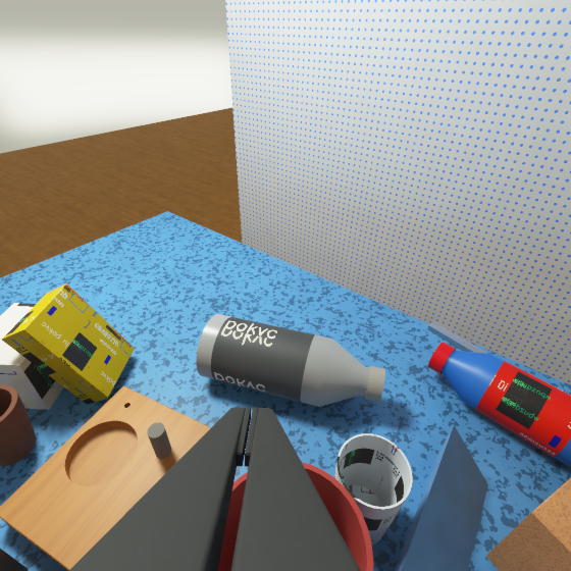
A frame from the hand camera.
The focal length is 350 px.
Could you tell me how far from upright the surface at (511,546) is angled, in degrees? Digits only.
0
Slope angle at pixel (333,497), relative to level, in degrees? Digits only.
90
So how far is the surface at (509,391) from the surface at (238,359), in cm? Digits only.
23.5
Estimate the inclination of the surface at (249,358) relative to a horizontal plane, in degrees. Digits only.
47
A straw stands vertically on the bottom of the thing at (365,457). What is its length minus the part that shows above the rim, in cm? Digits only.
6.8
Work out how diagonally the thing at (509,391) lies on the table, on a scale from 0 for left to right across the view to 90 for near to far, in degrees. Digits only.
44
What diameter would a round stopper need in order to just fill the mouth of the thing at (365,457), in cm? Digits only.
4.4
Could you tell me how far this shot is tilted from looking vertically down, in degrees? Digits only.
53
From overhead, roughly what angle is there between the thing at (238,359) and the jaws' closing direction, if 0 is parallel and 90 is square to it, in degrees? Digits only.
15
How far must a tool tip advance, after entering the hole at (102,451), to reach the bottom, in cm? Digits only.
1.0
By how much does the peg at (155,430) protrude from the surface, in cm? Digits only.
3.0
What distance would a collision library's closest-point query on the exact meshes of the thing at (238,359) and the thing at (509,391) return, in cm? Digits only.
5.4
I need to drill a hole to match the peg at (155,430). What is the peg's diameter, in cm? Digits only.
1.2
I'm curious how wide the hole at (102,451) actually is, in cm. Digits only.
5.3
